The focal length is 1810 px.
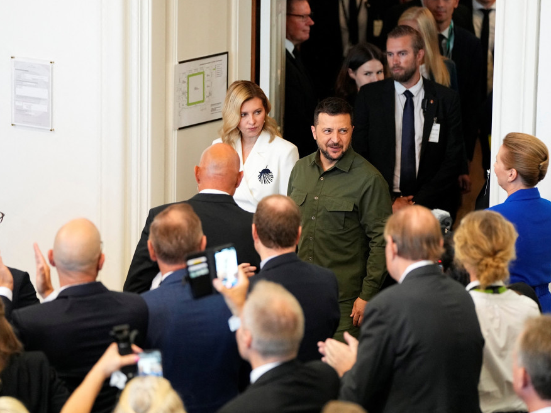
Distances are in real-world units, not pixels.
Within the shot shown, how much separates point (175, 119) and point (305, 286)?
4.43m

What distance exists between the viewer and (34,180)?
11477 mm

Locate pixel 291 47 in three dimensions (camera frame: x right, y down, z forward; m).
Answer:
(0.12, -1.17, 13.32)

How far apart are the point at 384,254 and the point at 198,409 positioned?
3053 millimetres

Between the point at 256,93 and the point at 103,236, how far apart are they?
1553 millimetres

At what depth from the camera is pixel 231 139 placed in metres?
10.2

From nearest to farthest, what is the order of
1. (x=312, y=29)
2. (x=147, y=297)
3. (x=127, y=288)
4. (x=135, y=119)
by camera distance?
(x=147, y=297), (x=127, y=288), (x=135, y=119), (x=312, y=29)

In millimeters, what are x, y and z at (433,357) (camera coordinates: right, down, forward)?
(495, 477, 5706)

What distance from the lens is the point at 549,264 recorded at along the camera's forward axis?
7.83 metres

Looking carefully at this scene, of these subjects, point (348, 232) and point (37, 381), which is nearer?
point (37, 381)

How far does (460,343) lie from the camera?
18.9 ft

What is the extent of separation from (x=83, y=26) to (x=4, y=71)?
919 mm

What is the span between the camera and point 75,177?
11163mm

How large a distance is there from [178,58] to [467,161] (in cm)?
287

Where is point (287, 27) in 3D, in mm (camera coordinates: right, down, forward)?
(91, -1326, 13418)

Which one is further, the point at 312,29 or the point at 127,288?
the point at 312,29

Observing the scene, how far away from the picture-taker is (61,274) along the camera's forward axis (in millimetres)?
6251

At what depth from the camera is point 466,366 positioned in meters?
5.81

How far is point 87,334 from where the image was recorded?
6009 millimetres

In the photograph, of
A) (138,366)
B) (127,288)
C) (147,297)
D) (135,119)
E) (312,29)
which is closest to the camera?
(138,366)

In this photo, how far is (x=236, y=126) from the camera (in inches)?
399

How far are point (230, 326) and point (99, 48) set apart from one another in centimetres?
476

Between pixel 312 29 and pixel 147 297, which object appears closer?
pixel 147 297
